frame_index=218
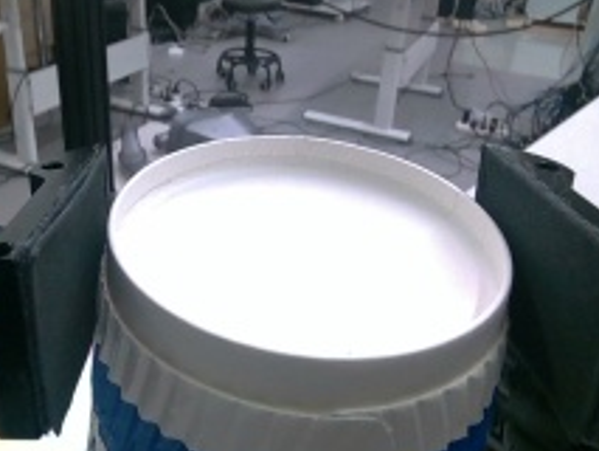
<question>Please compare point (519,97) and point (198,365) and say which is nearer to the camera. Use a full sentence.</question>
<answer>Of point (519,97) and point (198,365), the lower depth value goes to point (198,365).</answer>
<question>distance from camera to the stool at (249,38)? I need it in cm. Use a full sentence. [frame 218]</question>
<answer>Relative to the camera, the stool at (249,38) sits at a depth of 308 cm.</answer>
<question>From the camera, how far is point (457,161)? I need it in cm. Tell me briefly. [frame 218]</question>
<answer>The distance between the lens and point (457,161) is 265 cm.</answer>
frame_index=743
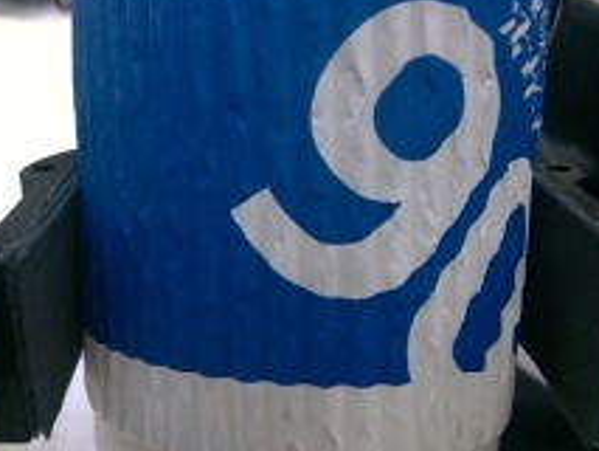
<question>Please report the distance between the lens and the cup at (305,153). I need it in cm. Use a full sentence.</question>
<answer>The distance from the camera to the cup at (305,153) comes out to 7 cm.</answer>
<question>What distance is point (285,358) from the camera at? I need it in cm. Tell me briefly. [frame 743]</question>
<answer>The scene depth at point (285,358) is 8 cm.</answer>
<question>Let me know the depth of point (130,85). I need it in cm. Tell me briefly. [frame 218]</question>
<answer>The camera sees point (130,85) at a depth of 277 cm.</answer>
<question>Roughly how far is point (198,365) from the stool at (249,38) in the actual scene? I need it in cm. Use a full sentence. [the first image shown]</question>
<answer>The vector from point (198,365) to the stool at (249,38) has a length of 317 cm.</answer>
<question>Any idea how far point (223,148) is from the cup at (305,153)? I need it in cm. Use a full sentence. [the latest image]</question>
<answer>Going straight from point (223,148) to the cup at (305,153) covers 1 cm.</answer>
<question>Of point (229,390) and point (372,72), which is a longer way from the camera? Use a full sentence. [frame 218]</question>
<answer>Of point (229,390) and point (372,72), the one farther from the camera is point (372,72).</answer>
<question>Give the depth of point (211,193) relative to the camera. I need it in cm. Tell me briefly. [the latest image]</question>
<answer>Point (211,193) appears at a camera distance of 7 cm.</answer>
